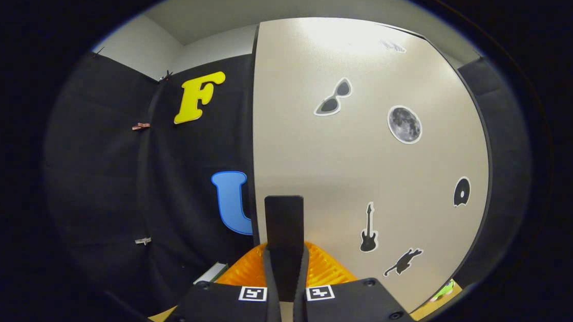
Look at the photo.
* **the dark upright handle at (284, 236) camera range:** 11.7 cm
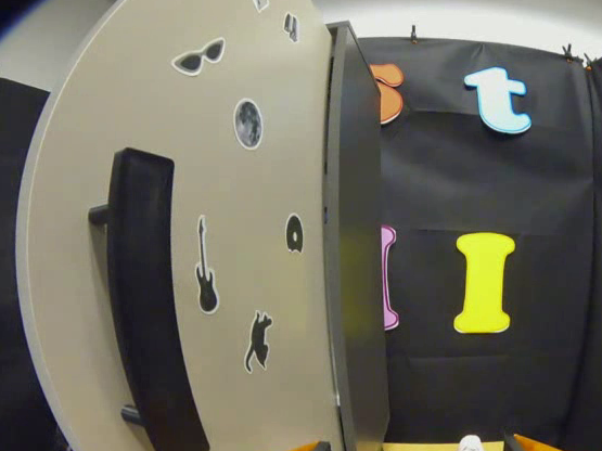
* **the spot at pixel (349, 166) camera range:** 42.7 cm
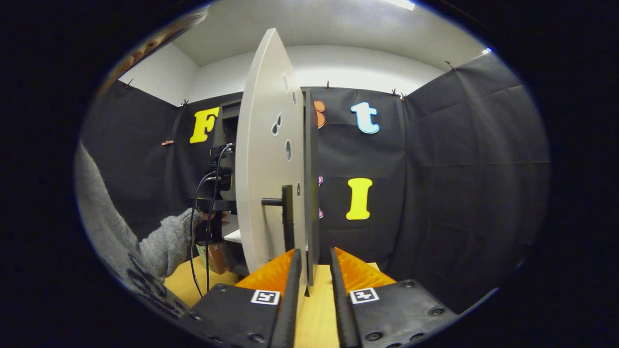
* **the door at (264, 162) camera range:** 17.2 cm
